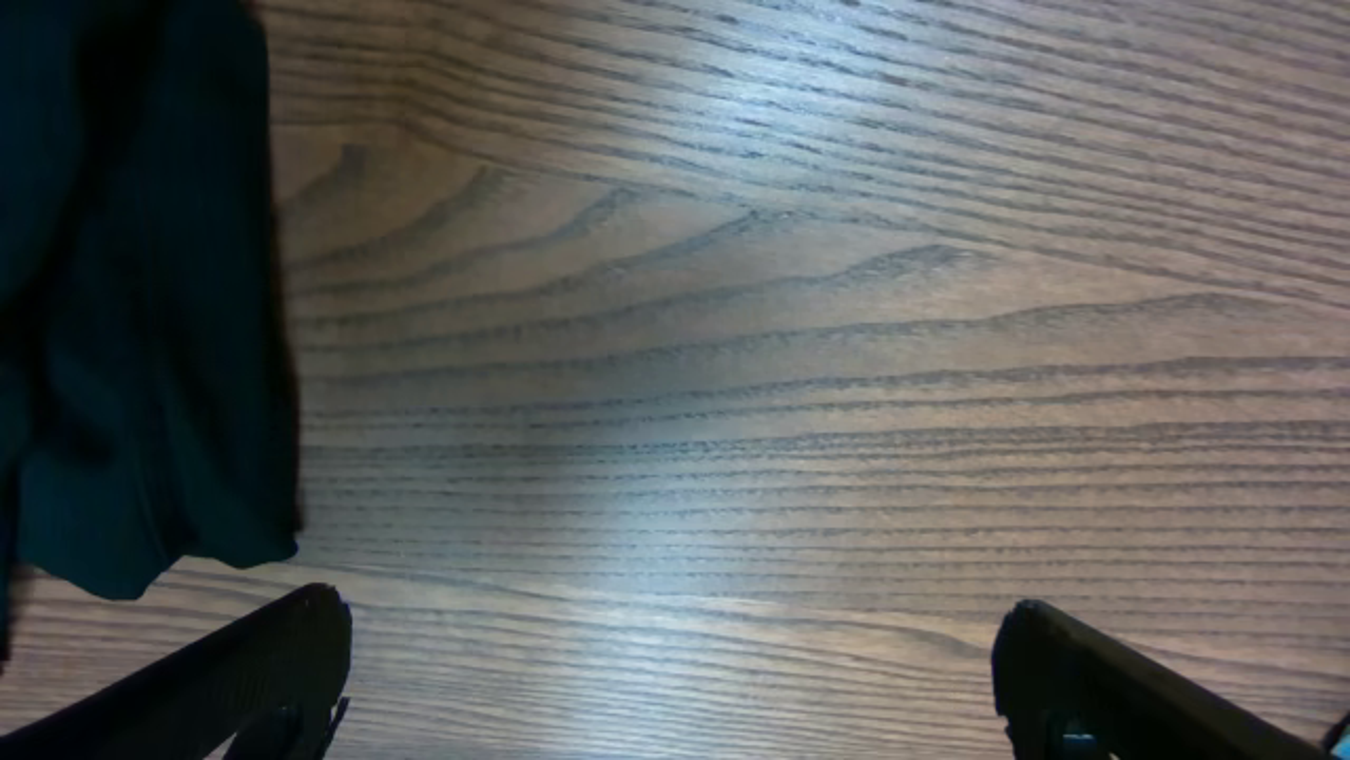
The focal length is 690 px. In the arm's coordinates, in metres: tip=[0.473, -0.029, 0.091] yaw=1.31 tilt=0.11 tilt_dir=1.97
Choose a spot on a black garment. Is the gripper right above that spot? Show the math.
Black garment: at (148, 408)
Spot straight below the gripper: (643, 374)
Error right in the image ~ -0.111 m
Error up in the image ~ 0.004 m
Image right, in the arm's axes = (cos(yaw), sin(yaw)) = (cos(1.31), sin(1.31)) = (0.258, 0.966)
Image up, in the arm's axes = (-sin(yaw), cos(yaw)) = (-0.966, 0.258)
Move = error right * image right + error up * image up = -0.111 * (0.258, 0.966) + 0.004 * (-0.966, 0.258) = (-0.033, -0.106) m
New position = tip + move = (0.473, -0.029) + (-0.033, -0.106) = (0.440, -0.135) m
Distance to move = sqrt((-0.033)**2 + (-0.106)**2) = 0.111 m
Lined up (within 0.02 m)? 0.111 >= 0.02, so no
